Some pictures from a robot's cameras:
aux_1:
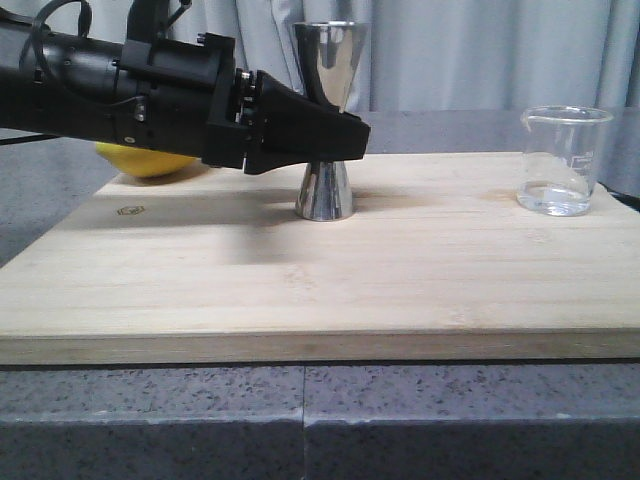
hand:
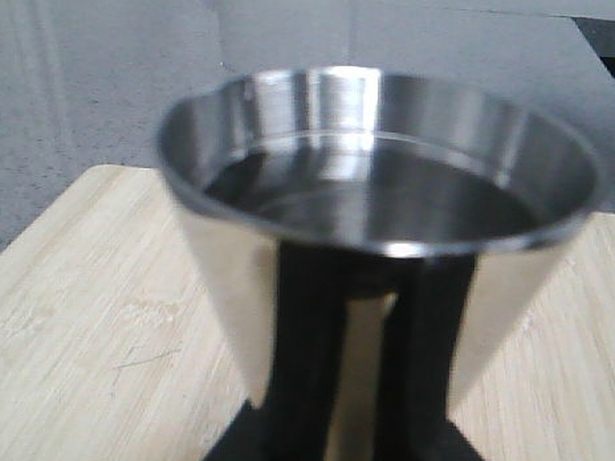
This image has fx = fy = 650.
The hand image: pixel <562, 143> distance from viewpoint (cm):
7.8
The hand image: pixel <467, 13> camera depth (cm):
67.0
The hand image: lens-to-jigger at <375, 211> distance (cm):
9.1
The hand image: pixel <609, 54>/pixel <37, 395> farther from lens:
pixel <609, 54>
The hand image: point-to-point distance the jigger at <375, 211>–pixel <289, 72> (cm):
2.2
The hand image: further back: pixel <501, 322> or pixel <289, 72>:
pixel <289, 72>
